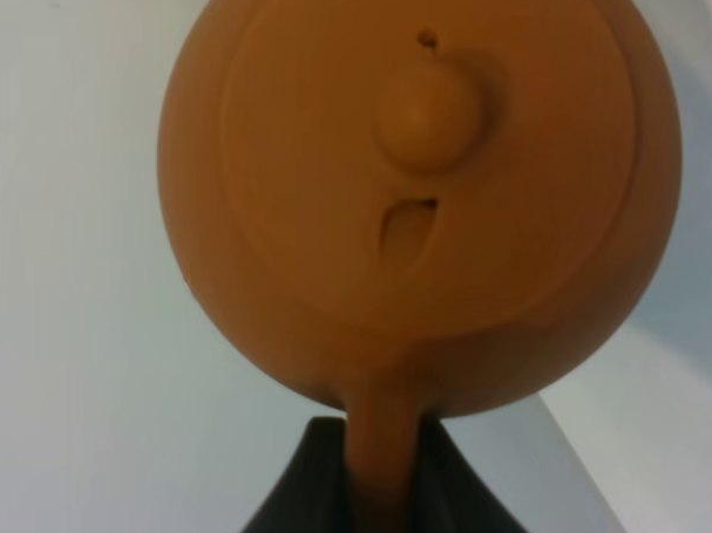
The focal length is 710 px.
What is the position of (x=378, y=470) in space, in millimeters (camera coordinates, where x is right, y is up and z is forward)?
(3, -28, 99)

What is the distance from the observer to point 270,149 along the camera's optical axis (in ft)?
0.330

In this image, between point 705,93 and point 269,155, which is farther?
point 705,93

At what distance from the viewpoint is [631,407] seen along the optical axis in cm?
23.4

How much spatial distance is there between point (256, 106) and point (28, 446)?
267mm

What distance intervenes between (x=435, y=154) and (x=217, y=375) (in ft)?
0.750

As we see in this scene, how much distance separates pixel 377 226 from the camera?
0.099 meters

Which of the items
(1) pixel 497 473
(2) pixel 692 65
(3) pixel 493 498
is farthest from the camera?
(1) pixel 497 473

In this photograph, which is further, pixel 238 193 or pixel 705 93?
pixel 705 93

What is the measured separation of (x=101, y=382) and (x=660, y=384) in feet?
0.724

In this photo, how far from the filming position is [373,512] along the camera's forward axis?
0.325 ft

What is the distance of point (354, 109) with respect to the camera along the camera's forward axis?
10.0cm

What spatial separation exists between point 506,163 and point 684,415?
14.8 cm

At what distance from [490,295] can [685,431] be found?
149 mm

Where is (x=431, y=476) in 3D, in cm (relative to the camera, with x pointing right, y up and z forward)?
(1.0, -2.9, 9.8)

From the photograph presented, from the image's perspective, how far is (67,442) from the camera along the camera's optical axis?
0.312 m

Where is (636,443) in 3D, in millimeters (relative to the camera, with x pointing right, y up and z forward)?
(95, -60, 241)

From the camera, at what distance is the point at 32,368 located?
30.6cm

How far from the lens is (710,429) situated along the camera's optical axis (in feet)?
0.676

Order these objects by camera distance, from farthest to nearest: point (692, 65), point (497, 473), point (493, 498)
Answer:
point (497, 473) > point (692, 65) > point (493, 498)

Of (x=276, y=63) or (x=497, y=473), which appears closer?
(x=276, y=63)

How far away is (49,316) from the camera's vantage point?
0.302 metres

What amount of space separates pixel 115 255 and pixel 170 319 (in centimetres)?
3.4
